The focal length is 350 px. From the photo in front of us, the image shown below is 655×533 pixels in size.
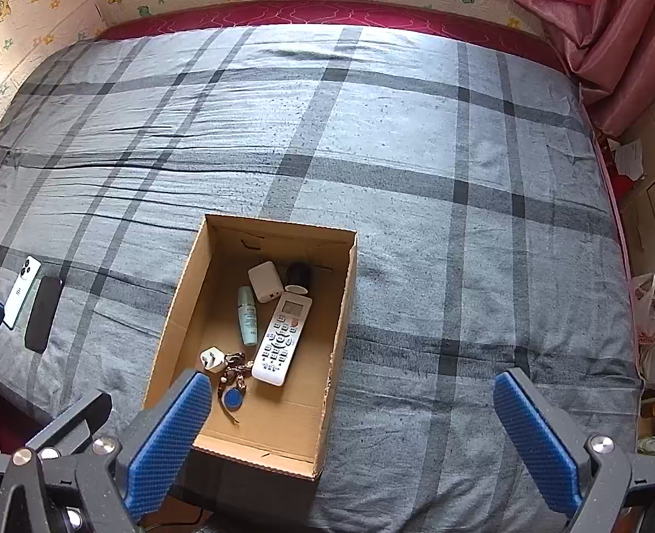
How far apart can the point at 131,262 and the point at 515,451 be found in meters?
0.703

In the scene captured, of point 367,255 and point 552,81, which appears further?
point 552,81

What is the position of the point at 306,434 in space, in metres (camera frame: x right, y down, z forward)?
(-0.031, 0.226, 0.426)

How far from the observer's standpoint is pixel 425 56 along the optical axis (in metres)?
0.747

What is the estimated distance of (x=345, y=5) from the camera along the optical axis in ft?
3.227

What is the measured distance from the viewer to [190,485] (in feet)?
1.297

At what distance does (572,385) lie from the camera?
0.411m

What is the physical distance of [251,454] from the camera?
0.360 meters

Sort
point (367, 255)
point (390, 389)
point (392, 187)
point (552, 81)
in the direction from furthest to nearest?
point (552, 81) → point (392, 187) → point (367, 255) → point (390, 389)

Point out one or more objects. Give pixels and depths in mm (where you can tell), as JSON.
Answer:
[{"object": "white remote", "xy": [283, 339], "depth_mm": 467}, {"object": "open cardboard box", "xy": [339, 309]}, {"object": "black phone", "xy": [43, 305]}]

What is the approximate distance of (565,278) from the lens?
0.494m

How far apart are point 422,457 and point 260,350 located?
265 mm

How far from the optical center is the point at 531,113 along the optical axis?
666mm

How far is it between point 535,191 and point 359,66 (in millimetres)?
505

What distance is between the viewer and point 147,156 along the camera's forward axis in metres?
0.677

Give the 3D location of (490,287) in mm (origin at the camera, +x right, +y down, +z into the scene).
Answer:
(255, 33, 501)

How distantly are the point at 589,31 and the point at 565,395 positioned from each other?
1198 millimetres

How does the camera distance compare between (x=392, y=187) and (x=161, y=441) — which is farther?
(x=392, y=187)
